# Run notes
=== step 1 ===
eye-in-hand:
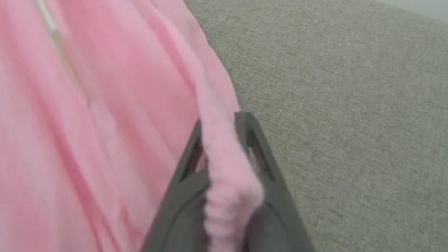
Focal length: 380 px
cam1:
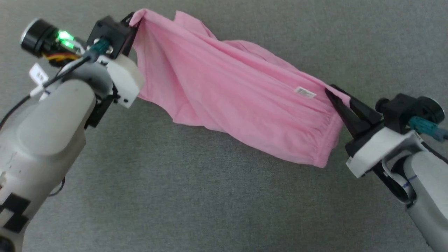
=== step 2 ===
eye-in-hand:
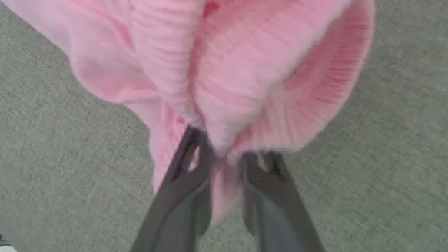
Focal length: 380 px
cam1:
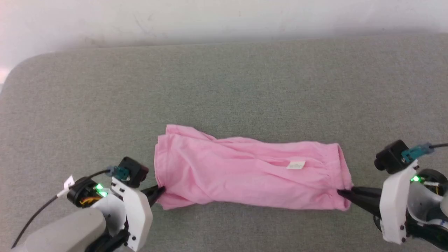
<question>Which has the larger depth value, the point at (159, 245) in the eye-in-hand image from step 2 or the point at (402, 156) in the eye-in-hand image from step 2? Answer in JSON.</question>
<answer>{"result": "point at (402, 156) in the eye-in-hand image from step 2"}</answer>
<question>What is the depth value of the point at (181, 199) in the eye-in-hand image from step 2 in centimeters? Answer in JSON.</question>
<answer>{"result_cm": 7.6}</answer>
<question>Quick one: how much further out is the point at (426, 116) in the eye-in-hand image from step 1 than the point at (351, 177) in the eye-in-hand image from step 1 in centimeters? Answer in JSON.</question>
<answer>{"result_cm": 2.8}</answer>
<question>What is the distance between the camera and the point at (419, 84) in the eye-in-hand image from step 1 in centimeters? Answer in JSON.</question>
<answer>{"result_cm": 22.4}</answer>
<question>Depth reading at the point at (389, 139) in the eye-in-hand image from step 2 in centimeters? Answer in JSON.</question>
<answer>{"result_cm": 13.9}</answer>
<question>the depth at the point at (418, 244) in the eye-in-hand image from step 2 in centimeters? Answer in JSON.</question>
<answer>{"result_cm": 13.8}</answer>
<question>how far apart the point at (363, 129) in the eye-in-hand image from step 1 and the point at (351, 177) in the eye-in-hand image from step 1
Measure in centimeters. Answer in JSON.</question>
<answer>{"result_cm": 3.1}</answer>
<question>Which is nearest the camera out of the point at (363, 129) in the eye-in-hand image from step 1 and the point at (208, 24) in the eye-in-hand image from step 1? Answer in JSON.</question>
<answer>{"result": "point at (363, 129) in the eye-in-hand image from step 1"}</answer>
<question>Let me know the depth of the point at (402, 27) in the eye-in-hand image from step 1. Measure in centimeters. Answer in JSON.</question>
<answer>{"result_cm": 26.2}</answer>
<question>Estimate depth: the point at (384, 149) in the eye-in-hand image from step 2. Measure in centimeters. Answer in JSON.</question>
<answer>{"result_cm": 13.9}</answer>
